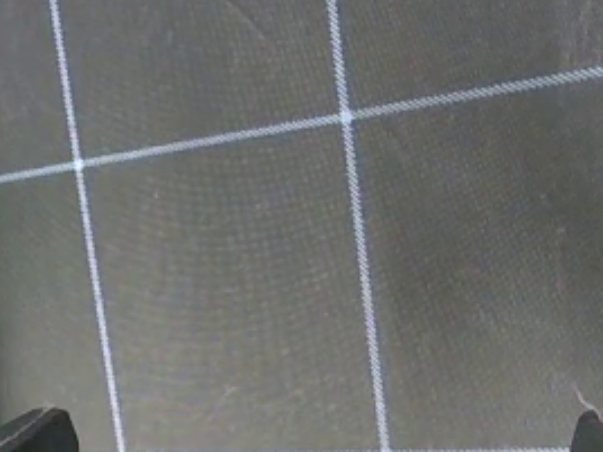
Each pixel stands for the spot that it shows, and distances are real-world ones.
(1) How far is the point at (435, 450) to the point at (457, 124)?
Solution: 0.10 m
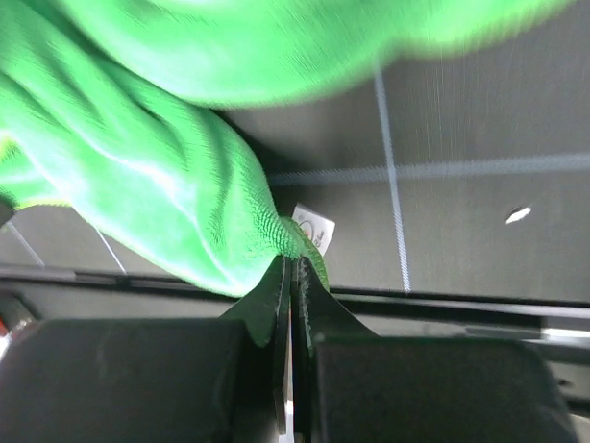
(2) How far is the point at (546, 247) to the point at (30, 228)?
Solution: 0.35 m
